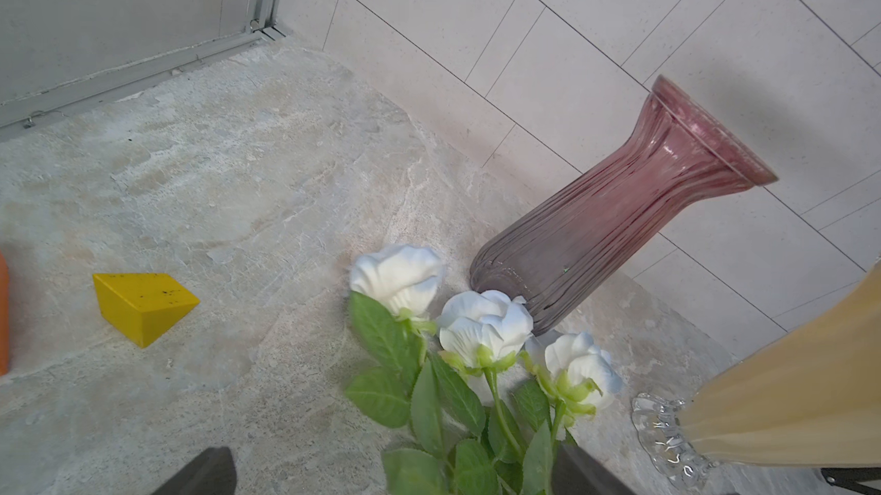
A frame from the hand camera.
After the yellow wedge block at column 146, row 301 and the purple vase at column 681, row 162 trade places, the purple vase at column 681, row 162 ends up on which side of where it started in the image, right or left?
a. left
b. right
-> a
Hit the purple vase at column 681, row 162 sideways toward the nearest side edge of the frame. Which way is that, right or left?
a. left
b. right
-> b
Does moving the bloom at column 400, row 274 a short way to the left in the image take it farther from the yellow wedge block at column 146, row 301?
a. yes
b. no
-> b
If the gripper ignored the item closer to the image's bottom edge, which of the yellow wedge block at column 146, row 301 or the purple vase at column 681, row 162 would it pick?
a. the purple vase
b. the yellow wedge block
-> a
